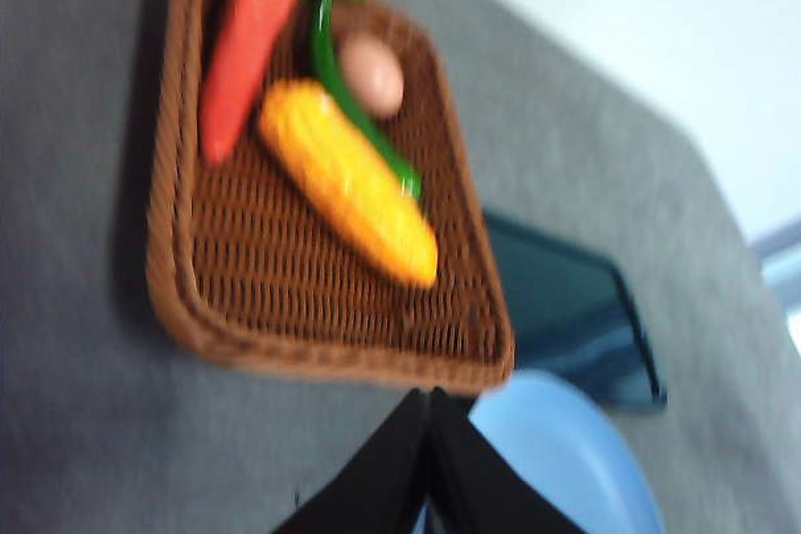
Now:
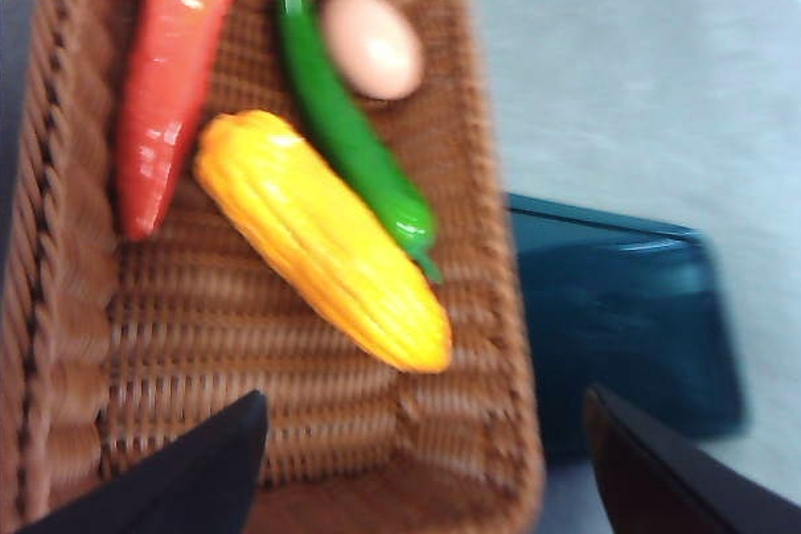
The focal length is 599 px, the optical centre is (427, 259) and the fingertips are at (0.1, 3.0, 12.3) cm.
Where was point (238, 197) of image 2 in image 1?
[291, 136]
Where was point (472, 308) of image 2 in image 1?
[453, 241]
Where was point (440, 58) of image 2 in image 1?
[422, 88]
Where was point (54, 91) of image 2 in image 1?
[184, 59]
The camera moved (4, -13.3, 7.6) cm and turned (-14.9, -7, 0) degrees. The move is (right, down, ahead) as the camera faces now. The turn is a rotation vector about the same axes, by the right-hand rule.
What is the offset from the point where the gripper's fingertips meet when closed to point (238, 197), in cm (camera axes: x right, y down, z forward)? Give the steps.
In image 1: (291, 136)
Lens distortion: small
Without the rotation = (291, 136) rotated by (14.9, 7, 0) degrees = (358, -35)
Parallax in y = -35 - 197 = -232 px
Pixels from centre = -35 - 259 = -294 px
Depth = (focal length * move down - pixels from centre * move ahead) / parallax = (599 * (-13.3) - (-294) * 7.6) / (-232) = (-7966.7 - (-2234.4)) / (-232) = -5732.3 / (-232) = 24.7 cm
Right of the camera = (x - centre x) * depth / focal length = (238 - 427) * 24.7 / 599 = -7.8 cm
Down from the camera = (y - centre y) * depth / focal length = (197 - 259) * 24.7 / 599 = -2.6 cm
Offset = (right, down, depth) - fingertips = (-7.8, -2.6, 24.7) - (0.1, 3.0, 12.3) = (-7.9, -5.6, 12.4) cm
Between the fingers? no
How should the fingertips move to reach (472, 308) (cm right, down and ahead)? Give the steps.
In image 1: (453, 241)
Lens distortion: small
Without the rotation = (453, 241) rotated by (14.9, 7, 0) degrees = (530, 79)
Parallax in y = 79 - 308 = -229 px
Pixels from centre = 79 - 259 = -180 px
Depth = (focal length * move down - pixels from centre * move ahead) / parallax = (599 * (-13.3) - (-180) * 7.6) / (-229) = (-7966.7 - (-1368)) / (-229) = -6598.7 / (-229) = 28.8 cm
Right of the camera = (x - centre x) * depth / focal length = (472 - 427) * 28.8 / 599 = 2.2 cm
Down from the camera = (y - centre y) * depth / focal length = (308 - 259) * 28.8 / 599 = 2.4 cm
Offset = (right, down, depth) - fingertips = (2.2, 2.4, 28.8) - (0.1, 3.0, 12.3) = (2.1, -0.6, 16.5) cm
Between the fingers? no
